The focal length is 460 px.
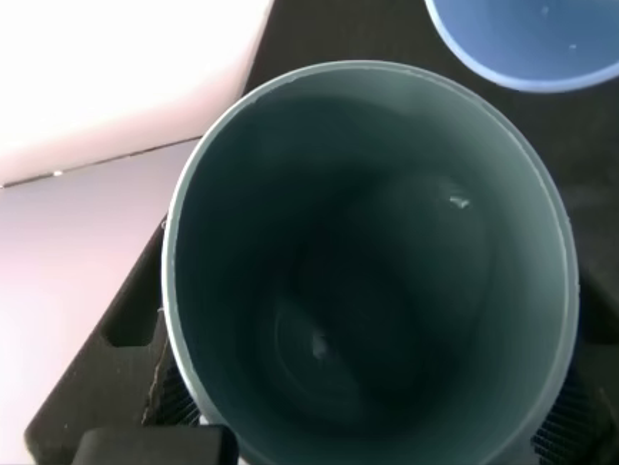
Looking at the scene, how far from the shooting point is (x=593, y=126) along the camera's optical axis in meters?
0.205

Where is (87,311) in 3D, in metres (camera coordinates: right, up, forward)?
(-0.200, -0.071, 0.416)

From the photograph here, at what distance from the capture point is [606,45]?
0.499 ft

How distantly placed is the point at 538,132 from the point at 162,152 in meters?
0.387

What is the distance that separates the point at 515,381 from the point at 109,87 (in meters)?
0.393

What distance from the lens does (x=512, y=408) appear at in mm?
81

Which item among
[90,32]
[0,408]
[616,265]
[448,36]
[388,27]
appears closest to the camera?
[448,36]

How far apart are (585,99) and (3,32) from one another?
34.6 cm

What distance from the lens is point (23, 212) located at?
1.424ft

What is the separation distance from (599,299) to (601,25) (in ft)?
0.404

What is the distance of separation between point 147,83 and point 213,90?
0.222ft

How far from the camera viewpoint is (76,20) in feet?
1.030

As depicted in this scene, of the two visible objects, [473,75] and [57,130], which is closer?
[473,75]

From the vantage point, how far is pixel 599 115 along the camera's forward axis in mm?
201

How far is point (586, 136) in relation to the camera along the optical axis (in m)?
0.209

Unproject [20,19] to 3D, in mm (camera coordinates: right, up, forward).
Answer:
(-189, 140, 296)

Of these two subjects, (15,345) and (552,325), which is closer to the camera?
(552,325)

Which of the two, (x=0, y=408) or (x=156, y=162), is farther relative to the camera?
(x=156, y=162)

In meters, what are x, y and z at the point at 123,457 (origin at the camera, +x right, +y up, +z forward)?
(-0.026, -0.031, 0.064)

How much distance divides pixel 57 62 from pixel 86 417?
34.5cm

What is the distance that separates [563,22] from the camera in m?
0.162

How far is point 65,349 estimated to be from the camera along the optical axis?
1.313 feet

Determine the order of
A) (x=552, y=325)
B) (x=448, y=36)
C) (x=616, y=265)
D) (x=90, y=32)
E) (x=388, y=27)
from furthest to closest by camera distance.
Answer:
1. (x=90, y=32)
2. (x=388, y=27)
3. (x=616, y=265)
4. (x=448, y=36)
5. (x=552, y=325)
